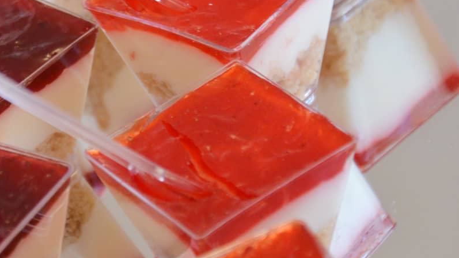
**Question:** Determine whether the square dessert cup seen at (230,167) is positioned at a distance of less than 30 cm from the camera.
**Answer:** no

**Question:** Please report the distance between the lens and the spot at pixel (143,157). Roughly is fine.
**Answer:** approximately 47 cm

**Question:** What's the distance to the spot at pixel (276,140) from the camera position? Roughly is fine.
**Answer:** approximately 47 cm

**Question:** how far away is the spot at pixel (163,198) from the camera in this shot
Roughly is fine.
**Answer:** approximately 47 cm

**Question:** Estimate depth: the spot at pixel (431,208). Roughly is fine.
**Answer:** approximately 52 cm

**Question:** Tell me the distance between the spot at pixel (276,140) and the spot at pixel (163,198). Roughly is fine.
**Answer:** approximately 4 cm

